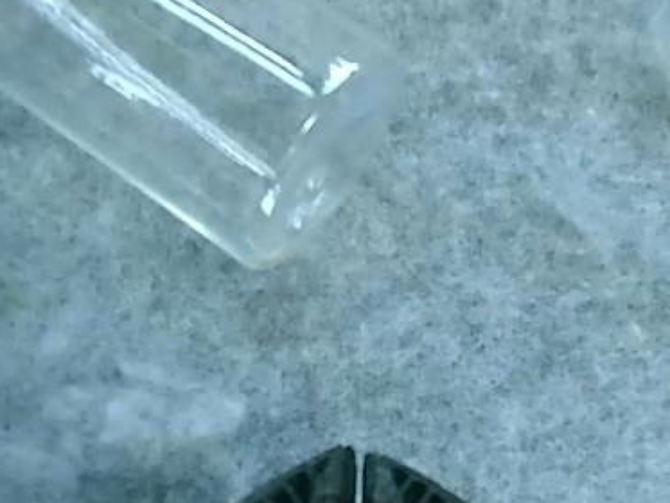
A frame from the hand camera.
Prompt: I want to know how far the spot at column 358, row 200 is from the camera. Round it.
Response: Roughly 6 inches from the viewpoint.

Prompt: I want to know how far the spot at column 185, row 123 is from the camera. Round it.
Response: Roughly 6 inches from the viewpoint.

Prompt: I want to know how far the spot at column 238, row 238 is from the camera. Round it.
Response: Roughly 6 inches from the viewpoint.

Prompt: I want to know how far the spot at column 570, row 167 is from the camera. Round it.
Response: Roughly 6 inches from the viewpoint.

